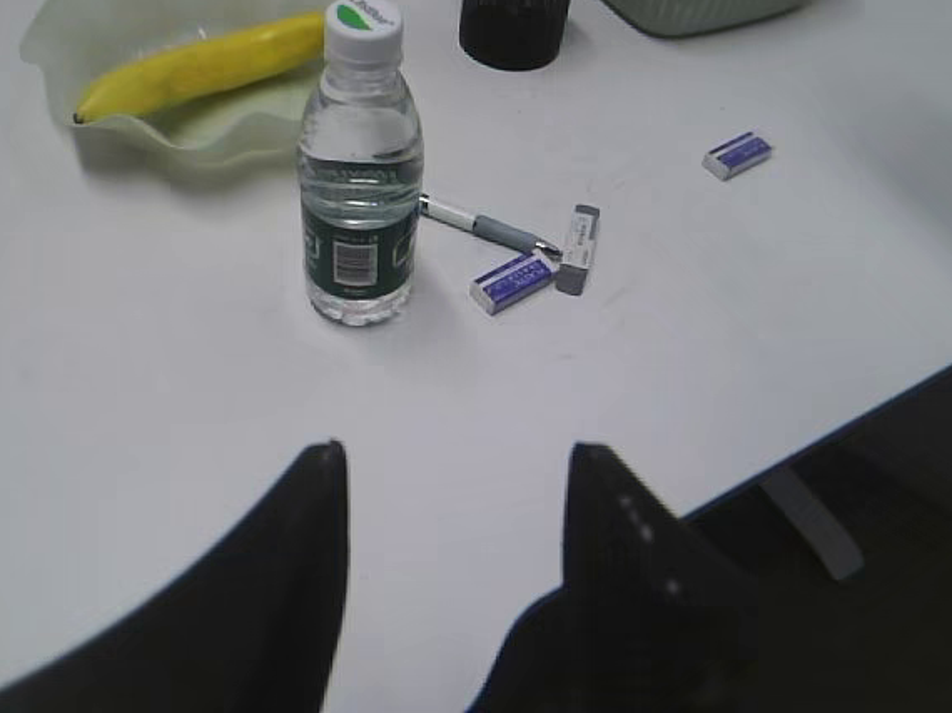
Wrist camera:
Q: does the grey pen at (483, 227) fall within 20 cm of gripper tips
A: No
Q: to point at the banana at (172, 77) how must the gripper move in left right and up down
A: Left by 16.6 cm, up by 1.2 cm
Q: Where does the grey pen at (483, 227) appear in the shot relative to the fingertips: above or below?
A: Above
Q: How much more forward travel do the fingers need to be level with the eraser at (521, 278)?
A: Approximately 33.0 cm
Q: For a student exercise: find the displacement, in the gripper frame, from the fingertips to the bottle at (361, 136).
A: Left by 3.7 cm, up by 0.8 cm, forward by 24.9 cm
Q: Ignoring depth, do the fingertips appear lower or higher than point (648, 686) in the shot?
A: Higher
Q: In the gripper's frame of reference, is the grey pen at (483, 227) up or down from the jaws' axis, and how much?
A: Down by 6.8 cm
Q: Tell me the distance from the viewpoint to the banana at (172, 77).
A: Approximately 50.1 cm
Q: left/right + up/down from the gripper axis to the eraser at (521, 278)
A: Right by 4.2 cm, down by 8.7 cm
